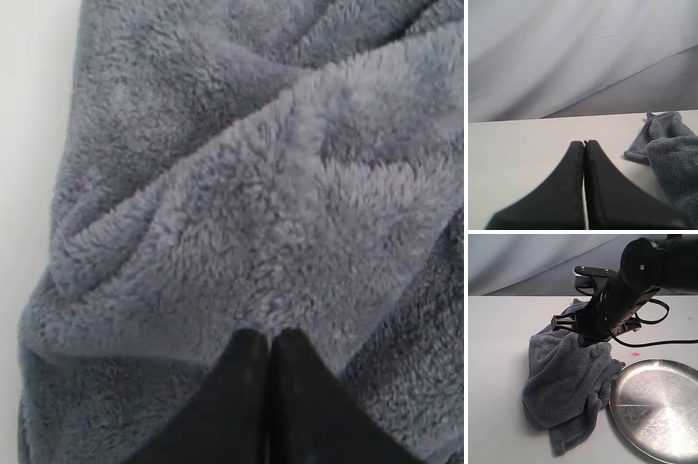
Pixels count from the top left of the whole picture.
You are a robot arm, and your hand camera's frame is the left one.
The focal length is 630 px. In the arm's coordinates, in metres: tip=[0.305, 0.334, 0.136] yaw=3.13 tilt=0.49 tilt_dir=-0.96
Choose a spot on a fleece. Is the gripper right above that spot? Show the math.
Fleece: at (364, 168)
Going straight down, the gripper lands at: (328, 358)
Gap right in the image ≈ 0.013 m
Gap up in the image ≈ 0.051 m
Image right, in the arm's axes = (cos(yaw), sin(yaw)) = (cos(3.13), sin(3.13)) = (-1.000, 0.012)
Image up, in the arm's axes = (-sin(yaw), cos(yaw)) = (-0.012, -1.000)
Move = gap right × image right + gap up × image up = 0.013 × (-1.000, 0.012) + 0.051 × (-0.012, -1.000) = (-0.014, -0.051) m
Target = tip + move = (0.305, 0.334) + (-0.014, -0.051) = (0.291, 0.283) m
Length of the move = √((-0.014)² + (-0.051)²) = 0.053 m
Lined up (within 0.02 m)? 0.053 ≥ 0.02, so no
